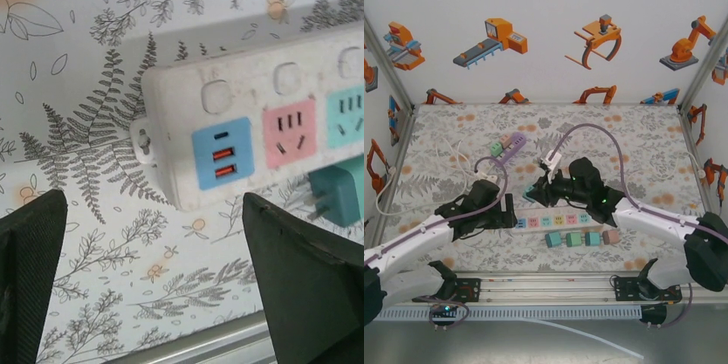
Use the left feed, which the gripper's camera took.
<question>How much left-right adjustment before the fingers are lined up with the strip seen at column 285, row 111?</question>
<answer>7.2 centimeters to the right</answer>
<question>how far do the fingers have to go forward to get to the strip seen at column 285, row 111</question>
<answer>roughly 5.7 centimeters</answer>
